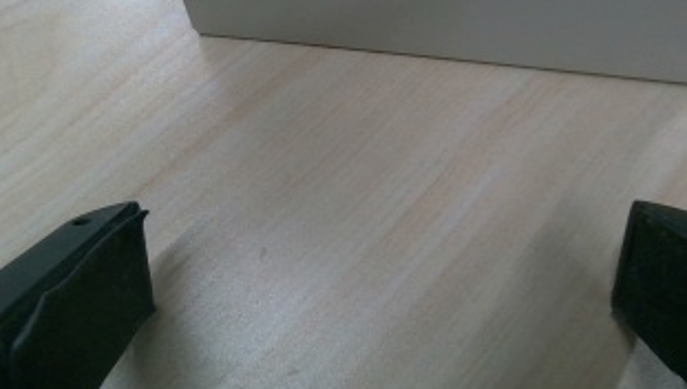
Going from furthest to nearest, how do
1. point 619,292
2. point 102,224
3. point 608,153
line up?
point 608,153 → point 619,292 → point 102,224

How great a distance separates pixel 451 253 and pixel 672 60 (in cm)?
7.5

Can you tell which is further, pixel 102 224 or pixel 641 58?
pixel 641 58

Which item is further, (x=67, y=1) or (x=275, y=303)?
(x=67, y=1)

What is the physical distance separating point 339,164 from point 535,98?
0.177 feet

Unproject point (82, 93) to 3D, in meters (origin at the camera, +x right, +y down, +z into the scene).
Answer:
(-0.067, -0.026, 0.121)

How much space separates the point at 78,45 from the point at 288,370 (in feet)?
0.338

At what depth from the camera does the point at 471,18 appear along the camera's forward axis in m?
0.116

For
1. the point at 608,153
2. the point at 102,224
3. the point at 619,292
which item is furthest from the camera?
the point at 608,153

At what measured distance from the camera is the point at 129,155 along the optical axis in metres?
0.113

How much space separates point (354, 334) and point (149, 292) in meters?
0.041

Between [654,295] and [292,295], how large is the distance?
6.5cm

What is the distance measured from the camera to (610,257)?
105mm

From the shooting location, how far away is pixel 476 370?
0.308 feet

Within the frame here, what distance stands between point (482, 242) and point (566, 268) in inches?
0.72

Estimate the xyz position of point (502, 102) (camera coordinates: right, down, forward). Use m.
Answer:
(0.040, -0.023, 0.122)

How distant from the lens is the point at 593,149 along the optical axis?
117mm

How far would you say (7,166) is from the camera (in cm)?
11.1

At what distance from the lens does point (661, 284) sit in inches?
3.02

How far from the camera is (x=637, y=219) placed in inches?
3.16

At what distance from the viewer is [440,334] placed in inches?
3.80

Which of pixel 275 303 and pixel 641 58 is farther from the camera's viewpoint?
pixel 641 58

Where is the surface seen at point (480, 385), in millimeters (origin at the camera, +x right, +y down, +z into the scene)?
(26, 37, 93)
